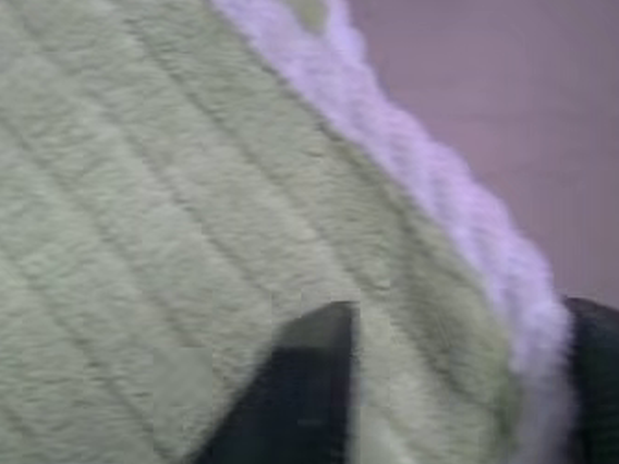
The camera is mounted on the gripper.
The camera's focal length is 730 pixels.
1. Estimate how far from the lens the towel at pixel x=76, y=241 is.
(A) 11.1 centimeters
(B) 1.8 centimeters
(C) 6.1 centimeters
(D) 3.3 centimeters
A
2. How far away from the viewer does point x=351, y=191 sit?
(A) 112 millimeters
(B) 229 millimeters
A
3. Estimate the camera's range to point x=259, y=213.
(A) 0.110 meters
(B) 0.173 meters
A
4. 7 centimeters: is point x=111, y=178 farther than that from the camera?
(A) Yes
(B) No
A
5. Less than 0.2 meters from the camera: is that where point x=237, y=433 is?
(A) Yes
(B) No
A
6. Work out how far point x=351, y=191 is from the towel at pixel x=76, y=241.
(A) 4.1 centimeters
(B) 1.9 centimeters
A
